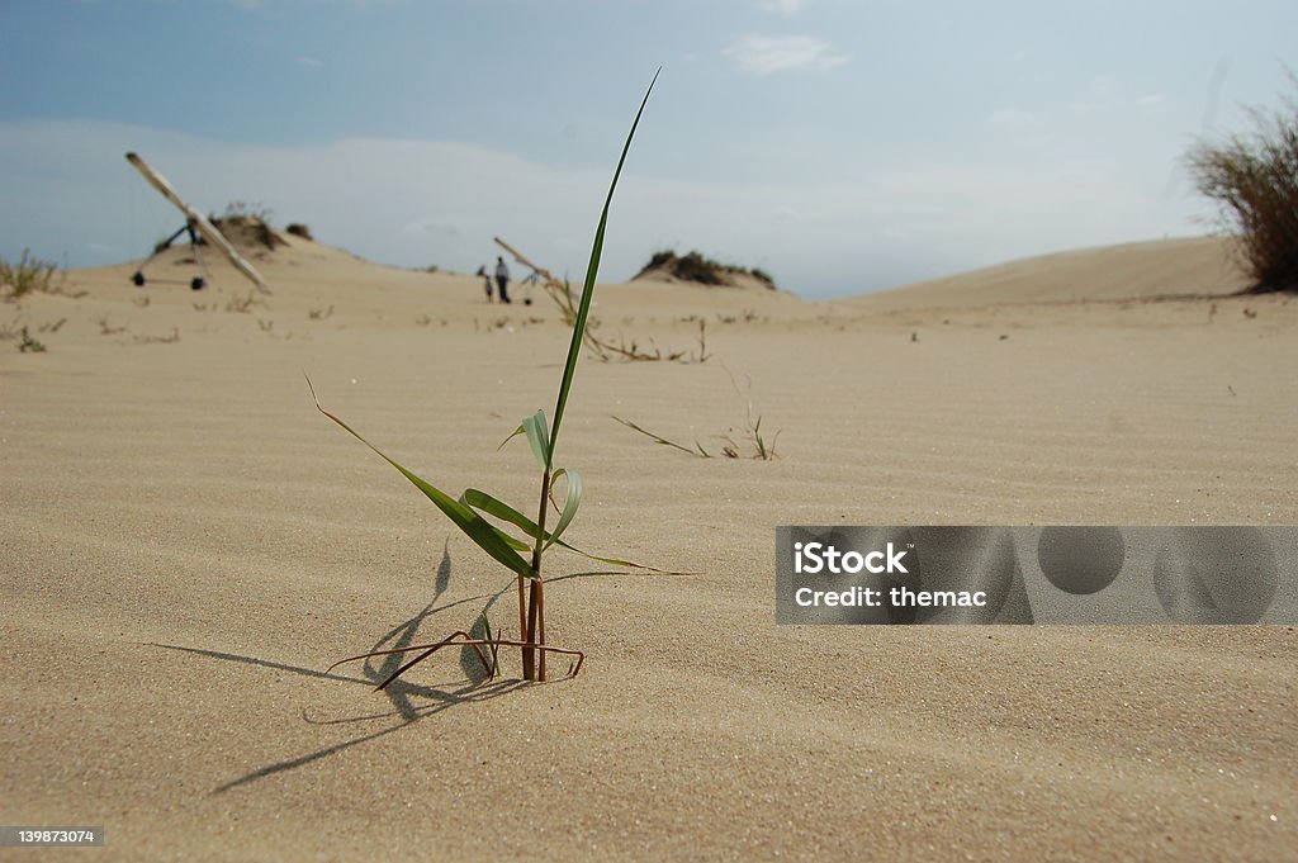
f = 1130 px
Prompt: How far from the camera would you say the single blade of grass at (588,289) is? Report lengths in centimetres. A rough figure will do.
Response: 59 centimetres

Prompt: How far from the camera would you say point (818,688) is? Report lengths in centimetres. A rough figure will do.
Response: 72 centimetres

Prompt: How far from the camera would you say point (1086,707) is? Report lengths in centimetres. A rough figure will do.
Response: 68 centimetres

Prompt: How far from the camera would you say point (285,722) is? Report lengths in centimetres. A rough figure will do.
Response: 67 centimetres

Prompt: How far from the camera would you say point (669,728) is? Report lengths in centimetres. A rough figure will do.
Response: 67 centimetres

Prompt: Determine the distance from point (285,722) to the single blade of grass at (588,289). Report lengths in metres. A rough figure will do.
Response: 0.32 metres

